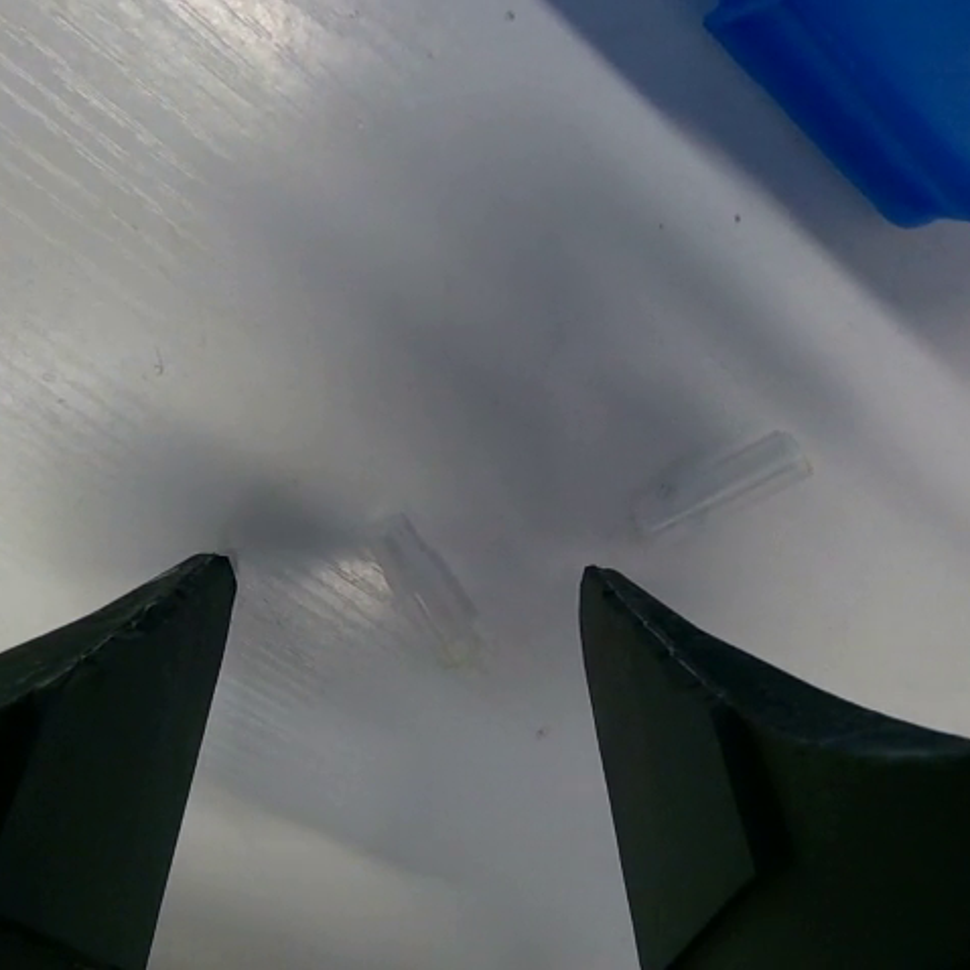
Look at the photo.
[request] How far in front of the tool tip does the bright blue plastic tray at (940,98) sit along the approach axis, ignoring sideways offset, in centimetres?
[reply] 2.0 cm
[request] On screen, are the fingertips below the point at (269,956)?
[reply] no
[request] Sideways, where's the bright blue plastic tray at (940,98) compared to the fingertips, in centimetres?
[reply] right by 7.0 cm
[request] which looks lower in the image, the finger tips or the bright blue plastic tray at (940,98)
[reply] the finger tips
